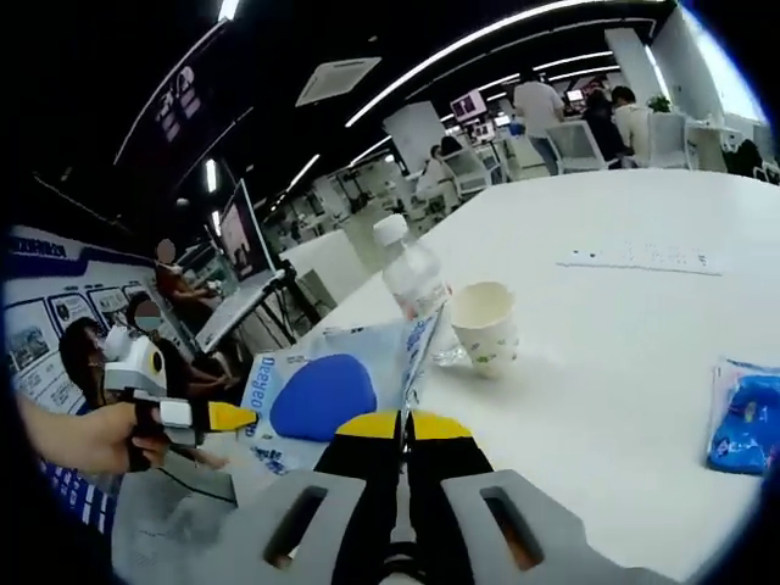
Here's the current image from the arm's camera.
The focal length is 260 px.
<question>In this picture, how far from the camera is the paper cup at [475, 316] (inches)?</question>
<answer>Maybe 9.3 inches.</answer>
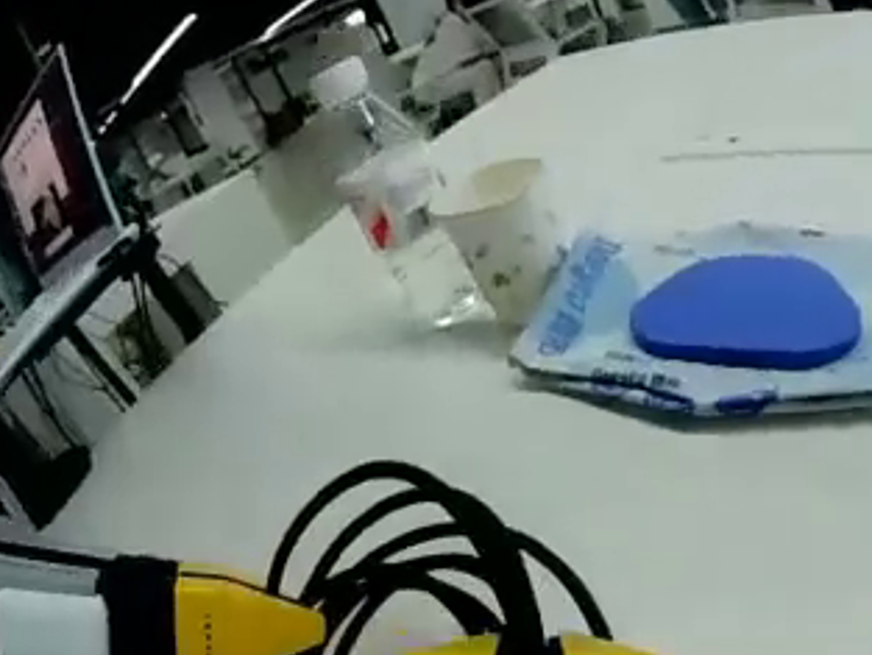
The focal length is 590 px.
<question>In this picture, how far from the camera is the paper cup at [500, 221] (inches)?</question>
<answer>Maybe 11.5 inches.</answer>
